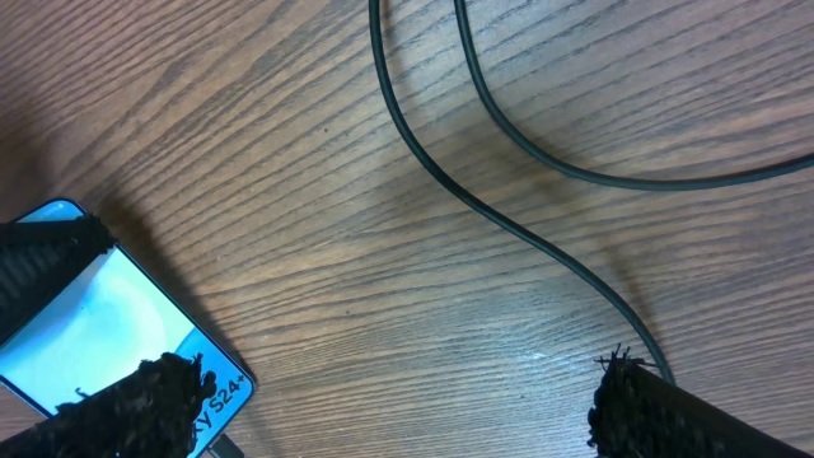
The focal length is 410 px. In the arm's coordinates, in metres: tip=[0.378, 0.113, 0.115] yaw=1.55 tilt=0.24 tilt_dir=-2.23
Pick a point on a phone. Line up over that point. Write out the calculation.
Phone: at (115, 322)
Going straight down, the gripper lands at: (451, 227)
Error right in the picture ≈ -0.175 m
Error up in the picture ≈ -0.053 m
Picture right, in the arm's axes = (cos(yaw), sin(yaw)) = (cos(1.55), sin(1.55)) = (0.021, 1.000)
Picture up, in the arm's axes = (-sin(yaw), cos(yaw)) = (-1.000, 0.021)
Move = error right × picture right + error up × picture up = -0.175 × (0.021, 1.000) + (-0.053) × (-1.000, 0.021) = (0.049, -0.176) m
Goal = tip + move = (0.378, 0.113) + (0.049, -0.176) = (0.427, -0.063) m
Length of the move = √(0.049² + (-0.176)²) = 0.183 m
Lined up to begin with (within 0.02 m)? 0.183 ≥ 0.02, so no
